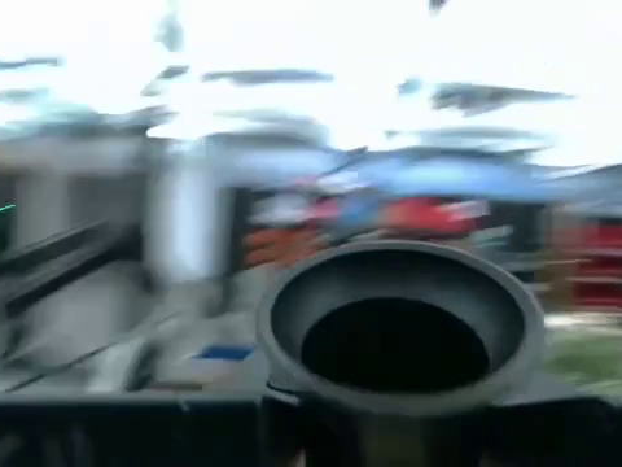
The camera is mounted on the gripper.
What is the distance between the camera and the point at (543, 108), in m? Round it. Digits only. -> 2.5
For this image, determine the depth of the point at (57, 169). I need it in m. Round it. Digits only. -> 2.6
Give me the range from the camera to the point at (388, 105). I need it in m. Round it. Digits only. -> 2.5
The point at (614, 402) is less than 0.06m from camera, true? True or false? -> True.
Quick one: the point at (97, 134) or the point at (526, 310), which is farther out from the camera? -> point at (97, 134)
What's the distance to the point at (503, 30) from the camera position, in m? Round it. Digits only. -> 2.3
